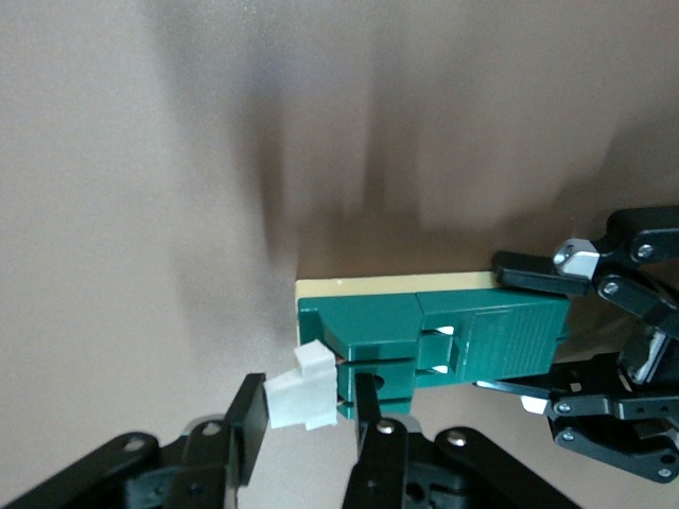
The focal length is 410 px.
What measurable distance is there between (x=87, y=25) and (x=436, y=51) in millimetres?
120

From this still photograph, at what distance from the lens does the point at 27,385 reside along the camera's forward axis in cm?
19.6

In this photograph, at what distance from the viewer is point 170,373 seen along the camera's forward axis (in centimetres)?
20.2

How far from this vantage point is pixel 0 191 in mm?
156

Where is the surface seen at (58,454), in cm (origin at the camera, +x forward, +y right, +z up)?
(21.8, -15.2, -10.6)

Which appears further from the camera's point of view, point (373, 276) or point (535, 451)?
point (535, 451)

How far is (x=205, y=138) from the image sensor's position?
0.509 ft

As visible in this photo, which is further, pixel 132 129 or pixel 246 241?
pixel 246 241

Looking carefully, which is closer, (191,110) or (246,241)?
(191,110)

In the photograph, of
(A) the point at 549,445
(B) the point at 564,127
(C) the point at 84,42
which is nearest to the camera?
(C) the point at 84,42

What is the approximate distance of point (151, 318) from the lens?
187 millimetres

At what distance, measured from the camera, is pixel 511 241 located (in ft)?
0.62

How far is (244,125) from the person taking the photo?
0.506ft

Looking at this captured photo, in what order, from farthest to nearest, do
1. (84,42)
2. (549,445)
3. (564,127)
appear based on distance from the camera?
(549,445)
(564,127)
(84,42)

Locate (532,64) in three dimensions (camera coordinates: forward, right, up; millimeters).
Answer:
(155, 72, 73)

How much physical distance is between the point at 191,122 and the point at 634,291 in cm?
18.4

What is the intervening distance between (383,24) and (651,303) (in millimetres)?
149

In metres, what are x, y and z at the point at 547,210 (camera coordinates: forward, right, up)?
(0.183, 0.092, 0.020)

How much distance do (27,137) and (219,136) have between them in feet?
0.23

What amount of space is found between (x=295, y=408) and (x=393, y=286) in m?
0.07

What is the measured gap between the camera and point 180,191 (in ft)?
0.53

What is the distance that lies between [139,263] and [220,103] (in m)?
0.08

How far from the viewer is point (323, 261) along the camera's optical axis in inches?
7.21
